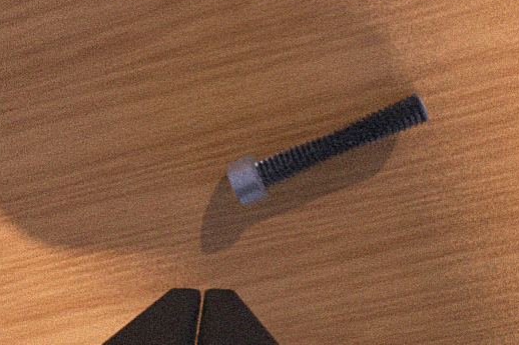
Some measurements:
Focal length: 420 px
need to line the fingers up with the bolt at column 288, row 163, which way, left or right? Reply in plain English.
The lateral correction needed for the bolt at column 288, row 163 is to the right.
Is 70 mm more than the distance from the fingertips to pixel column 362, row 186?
Yes.
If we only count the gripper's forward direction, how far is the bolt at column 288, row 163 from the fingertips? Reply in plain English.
For the fingertips to be even with the bolt at column 288, row 163, the arm must advance 19 mm.
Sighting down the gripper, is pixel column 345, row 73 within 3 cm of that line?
No.
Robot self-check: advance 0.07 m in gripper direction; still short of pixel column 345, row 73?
No.
